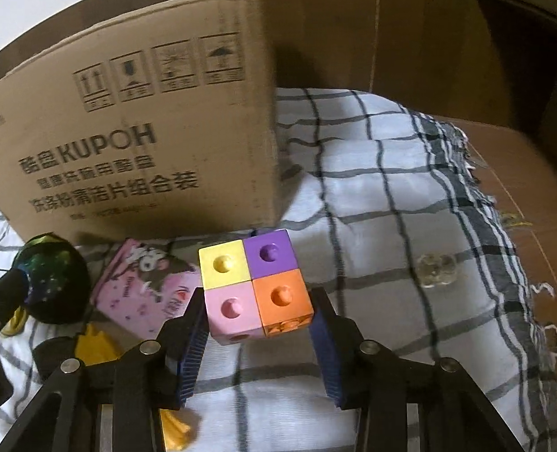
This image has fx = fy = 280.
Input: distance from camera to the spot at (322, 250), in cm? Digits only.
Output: 17.4
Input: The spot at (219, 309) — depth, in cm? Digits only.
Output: 10.0
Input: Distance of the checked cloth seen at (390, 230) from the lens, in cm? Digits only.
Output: 18.7
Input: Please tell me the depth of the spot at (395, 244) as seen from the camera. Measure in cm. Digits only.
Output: 18.0
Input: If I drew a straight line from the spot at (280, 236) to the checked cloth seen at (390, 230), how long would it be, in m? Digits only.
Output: 0.105
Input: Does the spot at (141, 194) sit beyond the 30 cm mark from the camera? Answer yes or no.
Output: no
